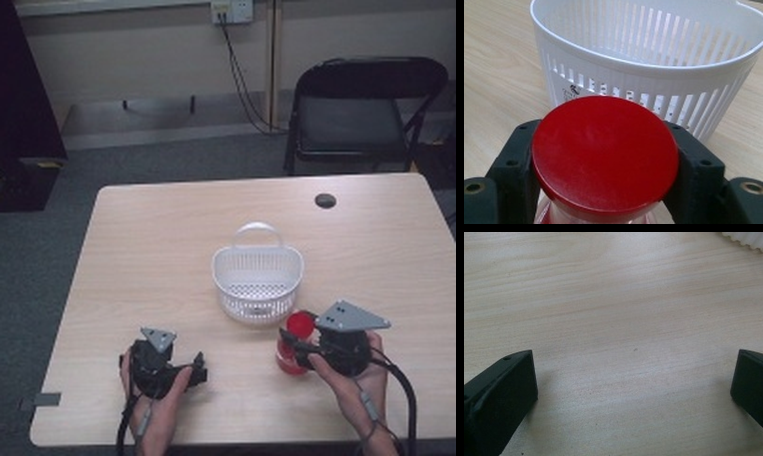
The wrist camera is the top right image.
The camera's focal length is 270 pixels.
range the round red cap at (x=606, y=153) to pixel (x=645, y=87): 8.1 cm
depth to pixel (x=735, y=87): 17.6 cm
d(pixel (x=554, y=136), pixel (x=642, y=191)): 2.8 cm
the round red cap at (x=606, y=153) z distance from camera: 7.3 cm
pixel (x=701, y=162) to pixel (x=690, y=128) dist: 10.8 cm
pixel (x=626, y=159) to pixel (x=735, y=87) dist: 12.7 cm
pixel (x=645, y=87) z distance from camera: 14.7 cm
pixel (x=690, y=128) depth estimate: 18.0 cm
